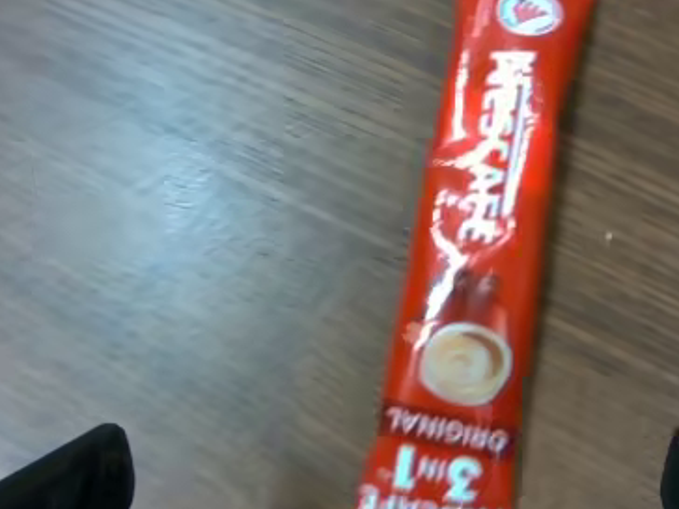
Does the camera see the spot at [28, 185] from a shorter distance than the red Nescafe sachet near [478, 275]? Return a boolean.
false
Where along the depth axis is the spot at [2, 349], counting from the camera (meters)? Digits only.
0.155
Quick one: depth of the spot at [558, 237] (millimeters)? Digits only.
139
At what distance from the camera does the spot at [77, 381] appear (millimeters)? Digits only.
150
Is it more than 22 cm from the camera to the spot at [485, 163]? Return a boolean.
false
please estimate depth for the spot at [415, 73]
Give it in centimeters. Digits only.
15.4
